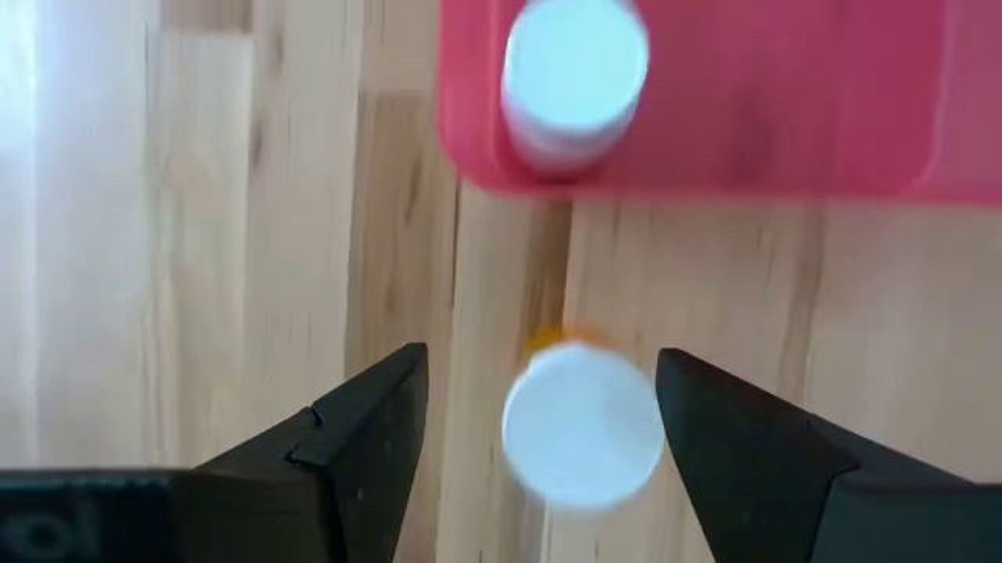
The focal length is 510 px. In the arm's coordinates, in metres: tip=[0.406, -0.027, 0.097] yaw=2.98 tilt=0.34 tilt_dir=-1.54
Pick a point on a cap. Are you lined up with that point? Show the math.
Cap: at (583, 426)
Where the gripper would land: (548, 350)
Offset right in the image ≈ 0.009 m
Offset up in the image ≈ -0.021 m
Image right, in the arm's axes = (cos(yaw), sin(yaw)) = (cos(2.98), sin(2.98)) = (-0.987, 0.161)
Image up, in the arm's axes = (-sin(yaw), cos(yaw)) = (-0.161, -0.987)
Move = offset right × image right + offset up × image up = 0.009 × (-0.987, 0.161) + (-0.021) × (-0.161, -0.987) = (-0.006, 0.022) m
Target = tip + move = (0.406, -0.027) + (-0.006, 0.022) = (0.400, -0.005) m
Distance to move = √((-0.006)² + 0.022²) = 0.023 m
Lined up (within 0.02 m)? 0.023 ≥ 0.02, so no
